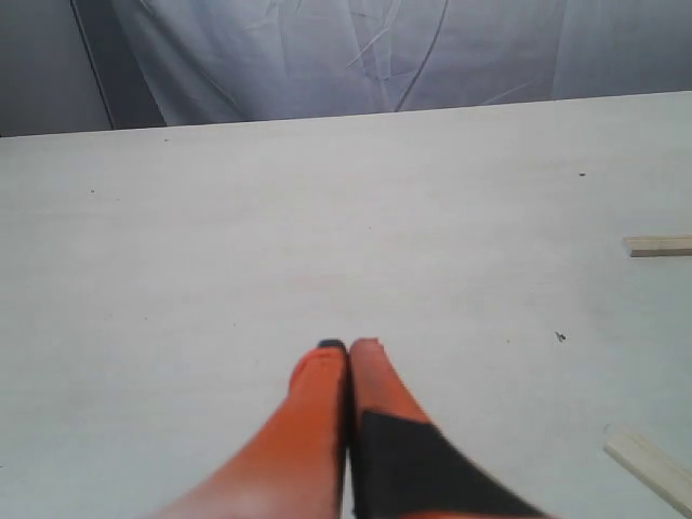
Prompt: How much distance separates the camera from the wooden stick at (x=630, y=449)?
A) 67 mm B) 282 mm C) 137 mm
Response: B

Prompt: Should the jaws be shifted right to match up with the wooden stick at (x=630, y=449)?
A) Yes B) No
Response: A

Prompt: how far up or down should you move the gripper, in its own frame, to line up on the wooden stick at (x=630, y=449)?
A) 132 mm up B) 132 mm down
Response: B

